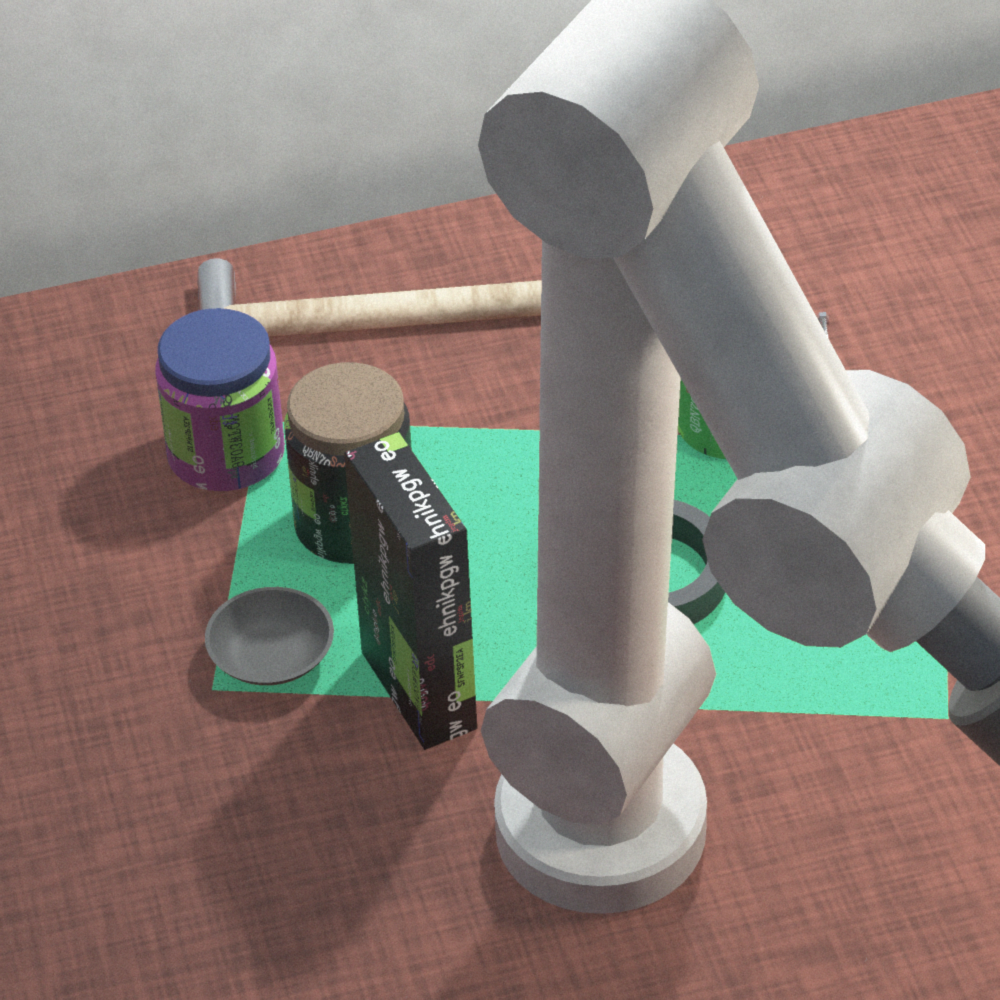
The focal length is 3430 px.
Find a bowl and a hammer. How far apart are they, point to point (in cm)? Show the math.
Bowl: at (269, 635), depth ≈ 223.7 cm
Hammer: at (370, 305), depth ≈ 242.9 cm
Gap across the image ≈ 23.4 cm
Depth gap = 242.9 - 223.7 = 19.2 cm
Total distance = √(gap across the image² + depth gap²) = √(23.4² + 19.2²) = 30.3 cm
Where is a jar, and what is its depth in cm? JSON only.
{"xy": [320, 442], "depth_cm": 220.5}
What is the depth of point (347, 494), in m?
2.230
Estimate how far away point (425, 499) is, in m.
2.066
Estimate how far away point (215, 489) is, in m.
2.328
